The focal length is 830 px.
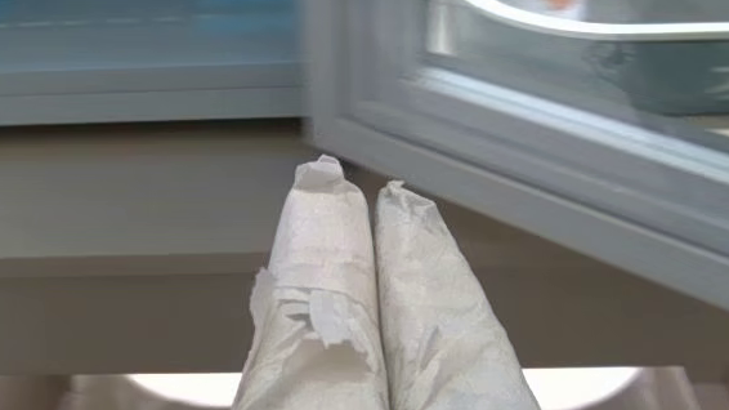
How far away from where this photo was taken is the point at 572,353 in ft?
1.639

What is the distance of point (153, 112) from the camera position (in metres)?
0.529

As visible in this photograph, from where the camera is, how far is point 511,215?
1.391 feet

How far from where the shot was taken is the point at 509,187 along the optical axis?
16.49 inches

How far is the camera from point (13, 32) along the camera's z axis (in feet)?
1.807

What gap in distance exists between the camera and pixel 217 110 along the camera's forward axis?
0.528 metres

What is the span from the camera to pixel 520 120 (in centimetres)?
41.0

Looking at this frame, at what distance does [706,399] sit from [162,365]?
735 millimetres

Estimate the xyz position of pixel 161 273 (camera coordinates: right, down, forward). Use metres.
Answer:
(-0.112, 0.038, 0.452)

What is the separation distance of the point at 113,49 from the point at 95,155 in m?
0.069

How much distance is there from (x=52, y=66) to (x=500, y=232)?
29.1 centimetres

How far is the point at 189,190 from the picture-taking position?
1.613 ft

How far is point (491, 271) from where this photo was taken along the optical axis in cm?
45.8

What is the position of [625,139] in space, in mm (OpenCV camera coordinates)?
(119, -29, 400)

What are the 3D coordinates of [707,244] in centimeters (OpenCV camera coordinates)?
(14.9, 1.8, 37.7)
